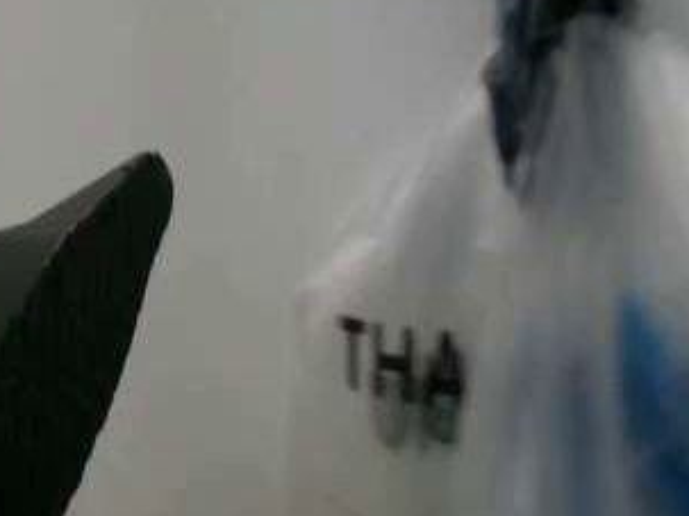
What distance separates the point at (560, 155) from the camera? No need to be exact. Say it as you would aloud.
Three hundred fifteen millimetres.
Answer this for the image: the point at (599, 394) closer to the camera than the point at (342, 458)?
Yes.
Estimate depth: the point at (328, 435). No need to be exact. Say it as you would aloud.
Four hundred eleven millimetres.
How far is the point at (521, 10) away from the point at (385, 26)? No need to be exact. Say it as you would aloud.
Ninety-six millimetres.
